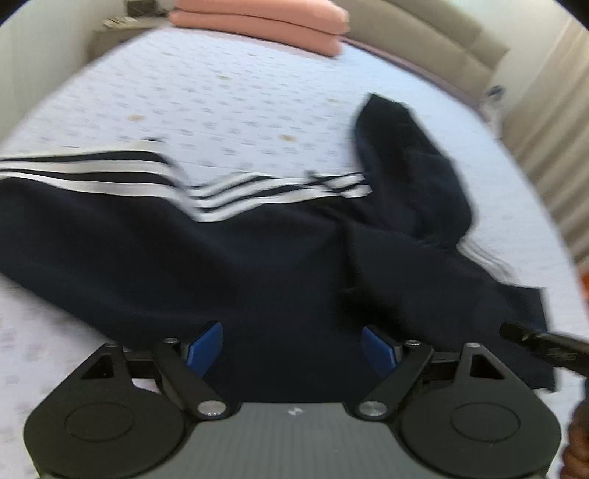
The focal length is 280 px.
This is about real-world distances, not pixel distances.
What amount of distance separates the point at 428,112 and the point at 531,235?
51.5cm

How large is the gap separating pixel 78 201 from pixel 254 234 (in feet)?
0.587

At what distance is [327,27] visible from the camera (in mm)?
663

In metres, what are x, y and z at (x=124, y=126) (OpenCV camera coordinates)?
(-0.236, -0.187, 0.283)

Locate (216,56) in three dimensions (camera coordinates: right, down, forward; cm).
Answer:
(-19.5, -48.2, 48.6)

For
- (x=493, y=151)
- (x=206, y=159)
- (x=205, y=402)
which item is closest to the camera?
(x=205, y=402)

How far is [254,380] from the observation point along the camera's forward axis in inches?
7.29

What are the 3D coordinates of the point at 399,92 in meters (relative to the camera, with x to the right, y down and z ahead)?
(0.329, -0.578, 0.759)

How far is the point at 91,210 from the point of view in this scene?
7.65 inches

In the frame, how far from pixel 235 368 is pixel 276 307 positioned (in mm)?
62

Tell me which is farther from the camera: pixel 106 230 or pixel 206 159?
pixel 206 159

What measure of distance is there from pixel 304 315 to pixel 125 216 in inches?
6.94

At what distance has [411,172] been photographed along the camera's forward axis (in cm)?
38.5

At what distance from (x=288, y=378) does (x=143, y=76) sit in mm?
550

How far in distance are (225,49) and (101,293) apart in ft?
2.205

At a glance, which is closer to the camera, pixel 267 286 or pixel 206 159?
pixel 267 286

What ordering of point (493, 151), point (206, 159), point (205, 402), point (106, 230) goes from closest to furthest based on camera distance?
point (205, 402)
point (106, 230)
point (206, 159)
point (493, 151)

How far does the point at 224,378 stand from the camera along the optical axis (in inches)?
6.93

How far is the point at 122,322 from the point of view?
0.547 feet

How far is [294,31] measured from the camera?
2.190 ft

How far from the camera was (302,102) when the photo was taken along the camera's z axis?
460mm

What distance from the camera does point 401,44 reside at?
1076 millimetres

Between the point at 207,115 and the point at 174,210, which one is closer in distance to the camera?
the point at 174,210
